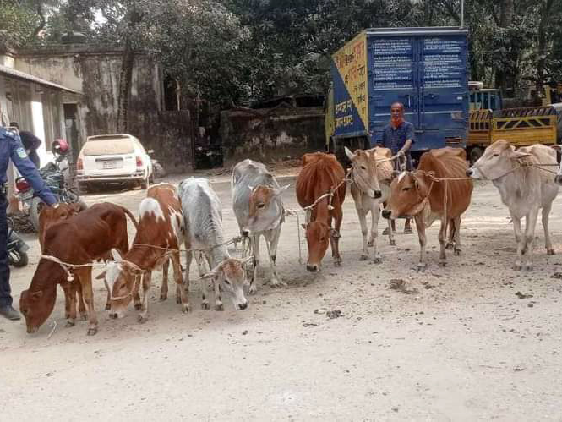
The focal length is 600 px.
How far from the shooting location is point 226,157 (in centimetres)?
2239

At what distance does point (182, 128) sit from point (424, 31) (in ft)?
36.2

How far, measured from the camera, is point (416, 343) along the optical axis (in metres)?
4.49

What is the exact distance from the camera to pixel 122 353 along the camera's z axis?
4542mm

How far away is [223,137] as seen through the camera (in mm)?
22208

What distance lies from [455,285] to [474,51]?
19.2 meters

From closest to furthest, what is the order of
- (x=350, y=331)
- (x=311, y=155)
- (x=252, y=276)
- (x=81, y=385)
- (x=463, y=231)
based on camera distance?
(x=81, y=385)
(x=350, y=331)
(x=252, y=276)
(x=311, y=155)
(x=463, y=231)

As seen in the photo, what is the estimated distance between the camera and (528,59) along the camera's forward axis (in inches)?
1033

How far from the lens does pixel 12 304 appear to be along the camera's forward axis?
229 inches

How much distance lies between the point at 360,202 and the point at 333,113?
36.7ft

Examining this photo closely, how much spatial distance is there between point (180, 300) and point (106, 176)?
10.5 meters

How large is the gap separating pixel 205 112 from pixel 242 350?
20789 millimetres

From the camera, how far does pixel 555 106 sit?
16619mm

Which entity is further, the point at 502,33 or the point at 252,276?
the point at 502,33

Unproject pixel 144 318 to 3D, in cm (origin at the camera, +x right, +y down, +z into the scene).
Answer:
(-121, 96, 538)

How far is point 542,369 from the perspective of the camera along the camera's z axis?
12.8 feet

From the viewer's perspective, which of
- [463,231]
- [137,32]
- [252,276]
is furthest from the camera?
[137,32]

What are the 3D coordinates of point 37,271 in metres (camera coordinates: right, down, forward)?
(-2.02, 0.50, 5.01)

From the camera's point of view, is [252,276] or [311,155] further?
[311,155]

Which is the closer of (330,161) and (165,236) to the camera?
(165,236)

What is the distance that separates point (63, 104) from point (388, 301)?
19925mm

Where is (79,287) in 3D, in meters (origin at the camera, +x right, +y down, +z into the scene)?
(-1.79, 0.67, 5.35)

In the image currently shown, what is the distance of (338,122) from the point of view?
16830 millimetres
